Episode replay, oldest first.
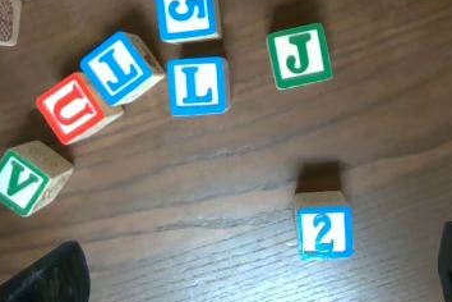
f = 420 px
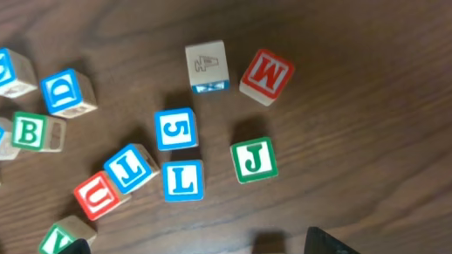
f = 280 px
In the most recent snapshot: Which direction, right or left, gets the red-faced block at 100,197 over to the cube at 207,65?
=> right
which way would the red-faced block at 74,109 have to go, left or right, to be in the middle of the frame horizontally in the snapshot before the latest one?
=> right
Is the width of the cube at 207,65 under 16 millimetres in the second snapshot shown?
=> nope
